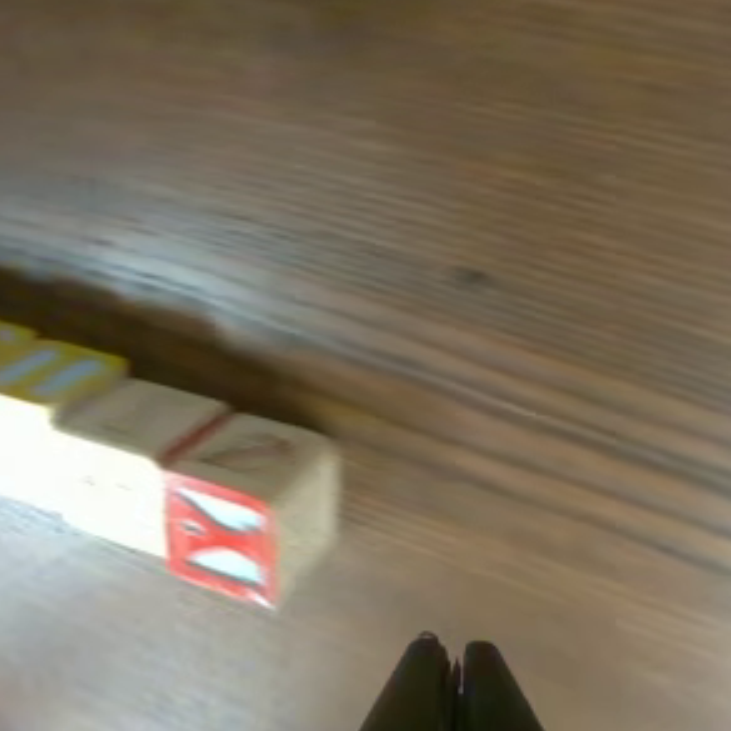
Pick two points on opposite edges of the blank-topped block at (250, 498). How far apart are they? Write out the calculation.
Physical size ~ 4.1 cm
Opposite edges: (227, 592), (270, 422)
Apparent size = sqrt((270 - 227)**2 + (592 - 422)**2) = 175 px
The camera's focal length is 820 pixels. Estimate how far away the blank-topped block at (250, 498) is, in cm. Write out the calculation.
Depth = focal length * physical size / apparent size = 820 * 4.1 / 175 = 19.2 cm
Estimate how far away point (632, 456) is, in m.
0.172
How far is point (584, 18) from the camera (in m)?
0.142
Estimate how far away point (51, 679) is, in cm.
29.1
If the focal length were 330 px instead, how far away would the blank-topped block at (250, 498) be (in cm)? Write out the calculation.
Depth = focal length * physical size / apparent size = 330 * 4.1 / 175 = 7.7 cm
